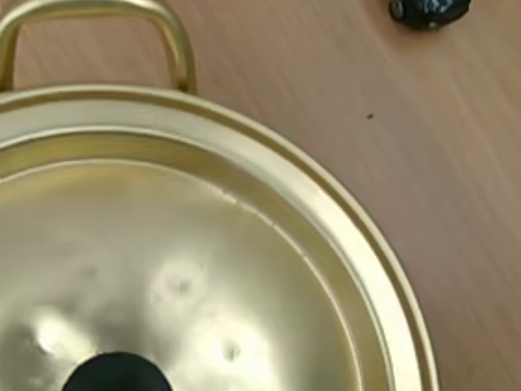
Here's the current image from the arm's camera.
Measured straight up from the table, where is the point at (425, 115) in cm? Roughly 0 centimetres.
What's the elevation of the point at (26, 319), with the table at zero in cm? Roughly 7 centimetres.
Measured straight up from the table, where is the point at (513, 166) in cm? Roughly 0 centimetres.
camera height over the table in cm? Roughly 25 centimetres.
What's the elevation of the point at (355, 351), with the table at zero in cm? Roughly 7 centimetres.
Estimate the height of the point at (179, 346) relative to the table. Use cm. Roughly 7 centimetres.
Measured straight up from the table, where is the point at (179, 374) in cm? Roughly 7 centimetres.
